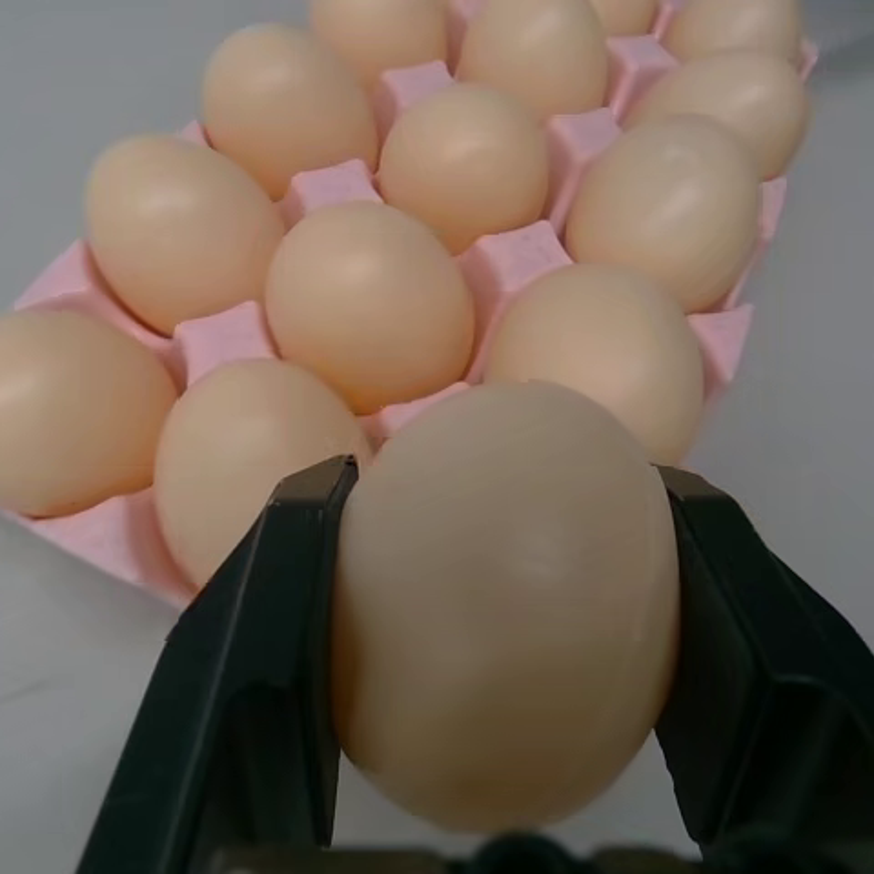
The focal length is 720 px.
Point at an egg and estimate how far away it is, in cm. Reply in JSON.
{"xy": [44, 405], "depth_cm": 11.7}
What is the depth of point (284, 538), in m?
0.074
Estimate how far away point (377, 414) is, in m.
0.131
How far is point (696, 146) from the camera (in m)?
0.145
